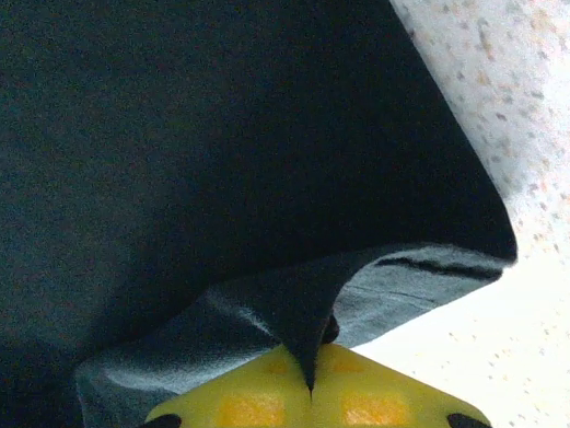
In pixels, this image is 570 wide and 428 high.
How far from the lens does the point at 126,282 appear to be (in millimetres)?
217

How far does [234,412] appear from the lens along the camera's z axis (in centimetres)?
7.1

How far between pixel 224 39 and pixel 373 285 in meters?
0.105

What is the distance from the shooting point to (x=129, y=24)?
162 mm

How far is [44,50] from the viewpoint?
178 mm

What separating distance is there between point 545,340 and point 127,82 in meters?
0.194

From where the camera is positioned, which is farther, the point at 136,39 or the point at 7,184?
the point at 7,184

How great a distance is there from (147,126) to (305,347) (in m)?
0.127

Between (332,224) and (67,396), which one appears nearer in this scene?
(332,224)

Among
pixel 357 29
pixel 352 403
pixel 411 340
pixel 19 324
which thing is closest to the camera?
pixel 352 403

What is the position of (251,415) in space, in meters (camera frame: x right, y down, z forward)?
(-0.006, 0.033, 0.071)

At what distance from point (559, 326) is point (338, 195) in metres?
0.098

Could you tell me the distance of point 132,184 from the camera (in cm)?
19.2

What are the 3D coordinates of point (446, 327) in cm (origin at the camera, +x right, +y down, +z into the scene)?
(6.8, 4.8, 17.6)

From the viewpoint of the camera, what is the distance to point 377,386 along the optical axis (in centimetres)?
7.1

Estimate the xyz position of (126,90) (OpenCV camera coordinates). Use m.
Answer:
(-0.064, -0.050, 0.174)

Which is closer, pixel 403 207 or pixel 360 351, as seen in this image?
pixel 403 207

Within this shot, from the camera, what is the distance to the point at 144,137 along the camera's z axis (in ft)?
0.593

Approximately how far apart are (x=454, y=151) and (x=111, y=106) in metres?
0.137

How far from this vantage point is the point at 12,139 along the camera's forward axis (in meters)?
0.202

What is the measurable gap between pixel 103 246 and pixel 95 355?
2.79 inches

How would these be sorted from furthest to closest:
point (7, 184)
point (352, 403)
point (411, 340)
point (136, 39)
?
point (7, 184) → point (411, 340) → point (136, 39) → point (352, 403)

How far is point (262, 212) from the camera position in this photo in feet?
0.583
